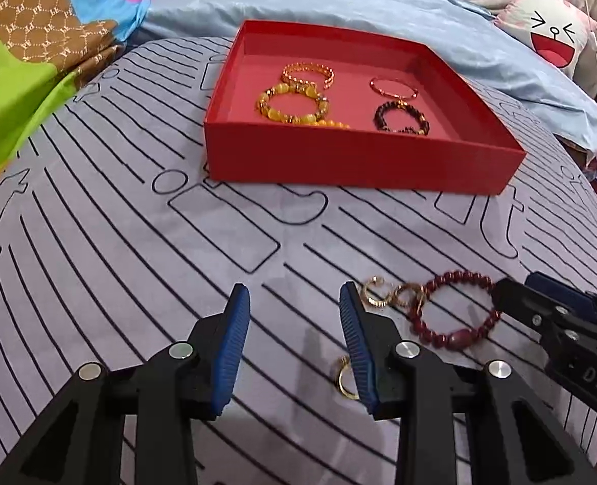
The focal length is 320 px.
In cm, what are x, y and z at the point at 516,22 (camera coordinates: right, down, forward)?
(81.9, -77.6, 72.8)

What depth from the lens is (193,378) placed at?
0.241 feet

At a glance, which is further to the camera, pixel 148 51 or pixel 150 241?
pixel 148 51

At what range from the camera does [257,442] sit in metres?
0.122

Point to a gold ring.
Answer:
[347, 380]

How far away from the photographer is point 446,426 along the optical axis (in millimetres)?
54

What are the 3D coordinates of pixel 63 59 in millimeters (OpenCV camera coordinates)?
(-291, -215, 256)

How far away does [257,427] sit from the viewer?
12.6 centimetres

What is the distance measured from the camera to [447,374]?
69 millimetres

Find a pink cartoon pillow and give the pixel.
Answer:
[549, 25]

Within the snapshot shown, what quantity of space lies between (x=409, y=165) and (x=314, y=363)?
0.141m

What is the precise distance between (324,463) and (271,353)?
61 mm

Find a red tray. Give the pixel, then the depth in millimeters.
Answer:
(344, 163), 199 millimeters

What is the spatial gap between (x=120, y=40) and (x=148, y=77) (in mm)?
180

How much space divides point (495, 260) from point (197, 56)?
39.7 cm

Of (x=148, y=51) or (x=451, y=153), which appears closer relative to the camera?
(x=451, y=153)

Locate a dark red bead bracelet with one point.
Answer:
(457,312)

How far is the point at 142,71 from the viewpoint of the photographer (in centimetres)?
30.2

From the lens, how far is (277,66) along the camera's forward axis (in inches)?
12.82

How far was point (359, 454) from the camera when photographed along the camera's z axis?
0.122m

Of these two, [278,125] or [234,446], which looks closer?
[234,446]
